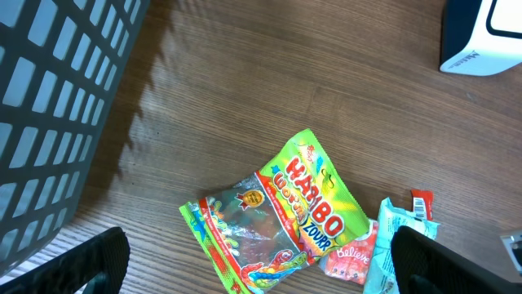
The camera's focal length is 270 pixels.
Operator: What planar move lines the claw up with the white barcode scanner, no forward motion in centimeters? A rough figure will do.
Robot: 26 centimetres right, then 4 centimetres up.
Operator: Project the fingertip-to-white barcode scanner vector onto the approach axis: how long is it in centimeters? A rough figure will do.
Robot: 26 centimetres.
